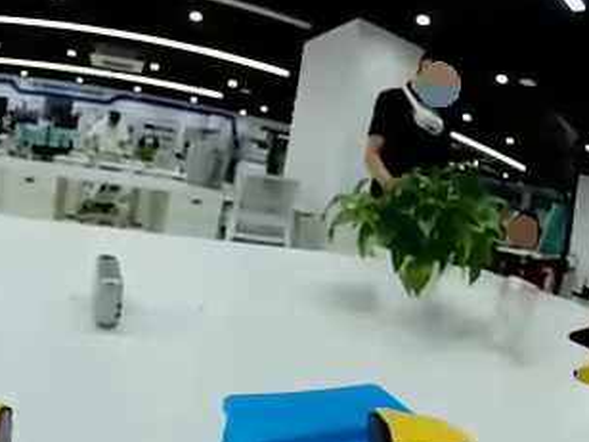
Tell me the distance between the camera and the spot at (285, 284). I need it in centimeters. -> 88.8
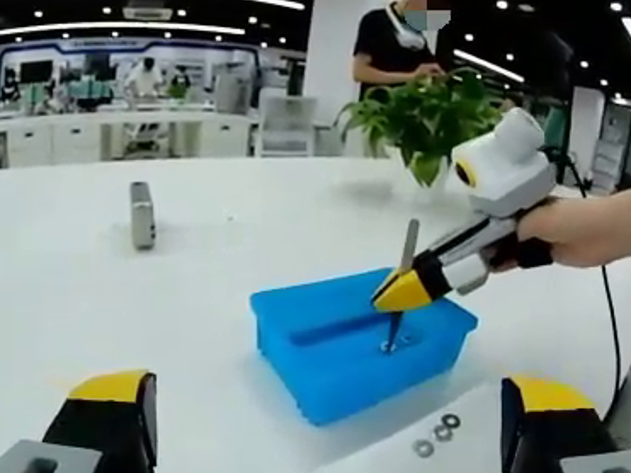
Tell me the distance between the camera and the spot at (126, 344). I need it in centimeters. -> 28.5
